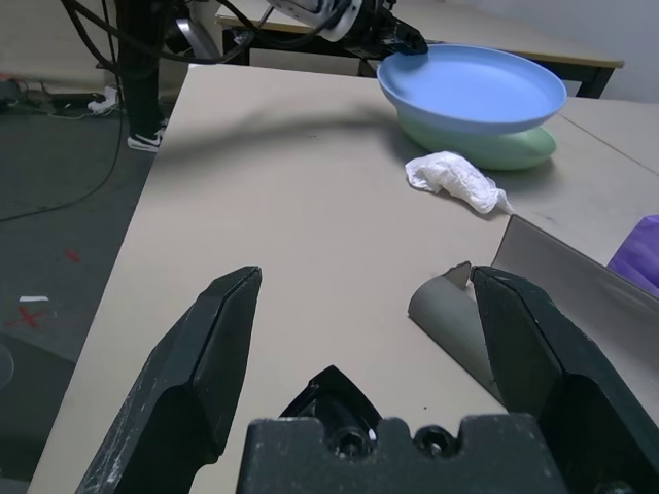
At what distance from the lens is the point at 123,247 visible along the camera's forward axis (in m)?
0.257

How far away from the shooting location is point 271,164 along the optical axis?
383mm

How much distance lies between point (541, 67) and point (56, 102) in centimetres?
237.4

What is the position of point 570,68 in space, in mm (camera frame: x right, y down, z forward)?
(739, -540, 1211)

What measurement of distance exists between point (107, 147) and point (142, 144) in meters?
0.186

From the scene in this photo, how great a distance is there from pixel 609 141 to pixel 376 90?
0.353m

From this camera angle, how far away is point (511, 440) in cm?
5.9

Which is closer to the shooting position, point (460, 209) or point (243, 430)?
point (243, 430)

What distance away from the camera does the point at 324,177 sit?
377mm

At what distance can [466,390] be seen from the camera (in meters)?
0.211

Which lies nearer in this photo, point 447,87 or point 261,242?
point 261,242

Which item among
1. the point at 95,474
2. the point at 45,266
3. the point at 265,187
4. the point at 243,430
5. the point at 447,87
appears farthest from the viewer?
the point at 45,266

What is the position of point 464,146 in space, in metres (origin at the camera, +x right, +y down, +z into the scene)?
(0.142, -0.103, 0.413)

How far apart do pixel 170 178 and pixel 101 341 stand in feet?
0.561

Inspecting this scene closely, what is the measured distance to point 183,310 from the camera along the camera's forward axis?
22.6 cm

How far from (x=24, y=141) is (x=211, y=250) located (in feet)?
6.733

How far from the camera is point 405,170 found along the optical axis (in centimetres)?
41.6

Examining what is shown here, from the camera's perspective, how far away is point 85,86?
2.052 metres

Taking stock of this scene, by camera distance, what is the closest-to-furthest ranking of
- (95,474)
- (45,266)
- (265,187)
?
(95,474)
(265,187)
(45,266)

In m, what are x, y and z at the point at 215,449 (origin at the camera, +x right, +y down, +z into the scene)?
(-0.024, 0.044, 0.088)

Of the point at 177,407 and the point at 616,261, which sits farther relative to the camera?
the point at 616,261

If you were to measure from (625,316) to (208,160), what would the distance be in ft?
1.092

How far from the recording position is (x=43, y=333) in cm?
103.8
